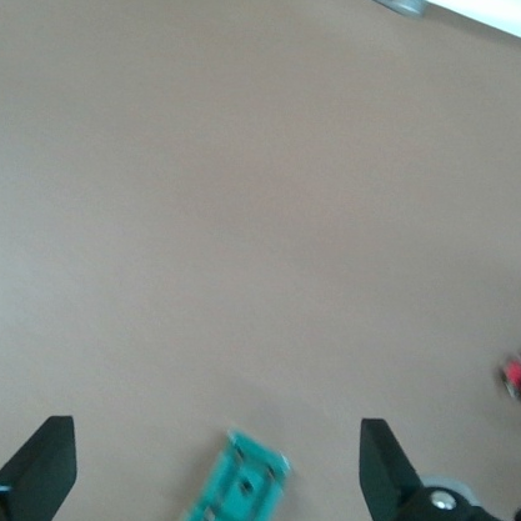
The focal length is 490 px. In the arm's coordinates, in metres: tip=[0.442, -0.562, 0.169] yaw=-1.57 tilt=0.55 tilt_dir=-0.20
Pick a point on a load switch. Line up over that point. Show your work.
Load switch: at (238, 501)
Where the gripper would land: (203, 471)
Error right in the picture: about 0.019 m
Error up in the picture: about -0.019 m
Picture right, in the arm's axes = (cos(yaw), sin(yaw)) = (cos(-1.57), sin(-1.57)) = (0.001, -1.000)
Picture up, in the arm's axes = (-sin(yaw), cos(yaw)) = (1.000, 0.001)
Move = error right * picture right + error up * picture up = 0.019 * (0.001, -1.000) + (-0.019) * (1.000, 0.001) = (-0.019, -0.019) m
New position = tip + move = (0.442, -0.562) + (-0.019, -0.019) = (0.423, -0.581) m
Length of the move = sqrt((-0.019)^2 + (-0.019)^2) = 0.027 m
Lined up to begin with (within 0.02 m)? 0.027 >= 0.02, so no
